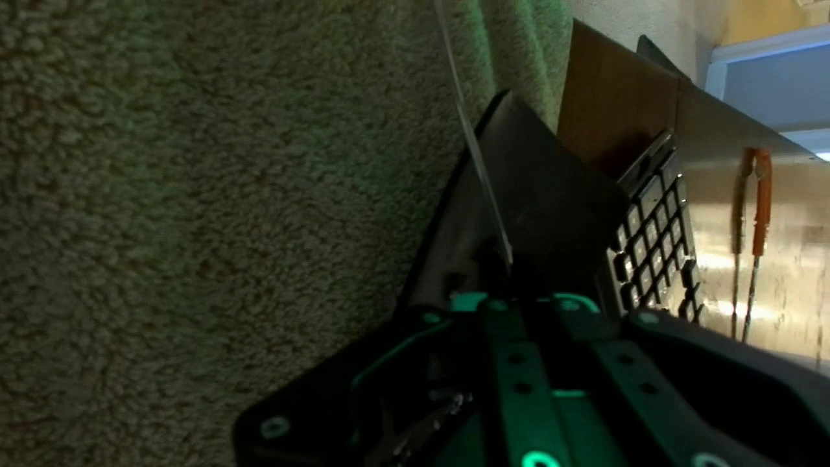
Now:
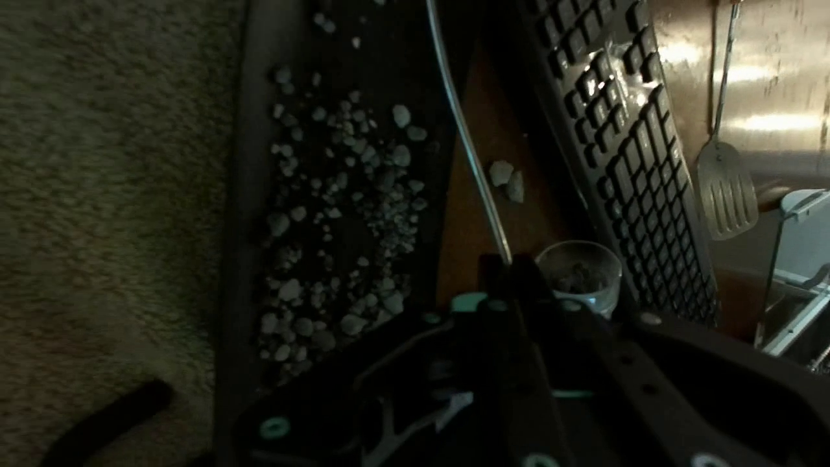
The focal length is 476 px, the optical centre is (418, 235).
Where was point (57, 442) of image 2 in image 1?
out of view
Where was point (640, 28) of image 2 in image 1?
[693, 284]
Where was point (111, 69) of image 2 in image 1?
[262, 346]
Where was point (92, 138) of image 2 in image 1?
[226, 423]
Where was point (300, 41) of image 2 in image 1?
hidden
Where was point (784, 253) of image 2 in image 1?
out of view
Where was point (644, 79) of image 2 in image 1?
hidden
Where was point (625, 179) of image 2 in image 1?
hidden
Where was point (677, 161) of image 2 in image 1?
hidden
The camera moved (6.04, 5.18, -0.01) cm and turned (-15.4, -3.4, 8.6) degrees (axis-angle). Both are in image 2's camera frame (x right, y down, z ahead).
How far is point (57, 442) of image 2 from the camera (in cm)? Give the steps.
Same point in image 1: out of view, so can't triangulate
Depth by eye: about 15.2 cm
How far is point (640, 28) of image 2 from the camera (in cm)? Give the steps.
Same point in image 1: (693, 284)
Lens distortion: small
With the camera's turn undone = (693, 284) rotated by (15.4, 3.4, -8.6) degrees = (733, 108)
Shift in x = 733 - 640 = 93 px
Pixels from centre = 733 - 418 = 315 px
Depth = (focal length * move right - pixels from centre * move ahead) / shift = (476 * 6.04 - 315 * (-0.01)) / 93 = (2875.04 - (-3.15)) / 93 = 2878.19 / 93 = 30.9 cm
